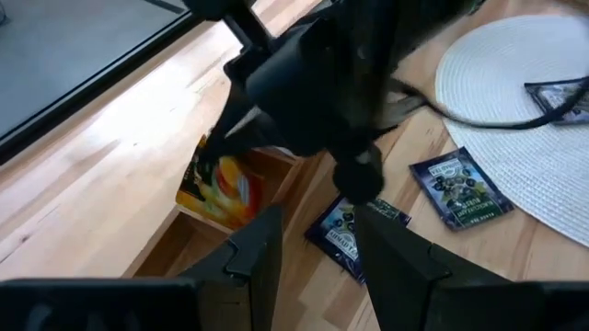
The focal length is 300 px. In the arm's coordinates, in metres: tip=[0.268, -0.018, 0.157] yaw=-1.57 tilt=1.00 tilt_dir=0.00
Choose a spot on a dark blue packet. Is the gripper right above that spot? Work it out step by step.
Dark blue packet: at (329, 233)
Going straight down, the gripper lands at: (310, 312)
Error right in the picture ≈ 0.019 m
Error up in the picture ≈ 0.064 m
Picture right, in the arm's axes = (cos(yaw), sin(yaw)) = (cos(-1.57), sin(-1.57)) = (0.001, -1.000)
Picture up, in the arm's axes = (-sin(yaw), cos(yaw)) = (1.000, 0.001)
Move = error right × picture right + error up × picture up = 0.019 × (0.001, -1.000) + 0.064 × (1.000, 0.001) = (0.064, -0.019) m
New position = tip + move = (0.268, -0.018) + (0.064, -0.019) = (0.332, -0.037) m
Distance to move = √(0.064² + (-0.019)²) = 0.067 m
Lined up (within 0.02 m)? 0.067 ≥ 0.02, so no
